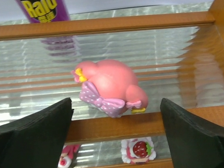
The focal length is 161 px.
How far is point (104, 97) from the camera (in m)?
0.104
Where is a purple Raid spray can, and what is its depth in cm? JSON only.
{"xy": [43, 1], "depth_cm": 21.5}
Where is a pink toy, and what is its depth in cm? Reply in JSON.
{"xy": [65, 159], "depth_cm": 24.5}
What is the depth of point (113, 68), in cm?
10.9
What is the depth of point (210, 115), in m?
0.147
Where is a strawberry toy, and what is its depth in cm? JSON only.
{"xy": [137, 150], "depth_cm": 21.4}
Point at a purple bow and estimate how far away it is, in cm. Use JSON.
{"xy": [92, 94], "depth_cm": 10.3}
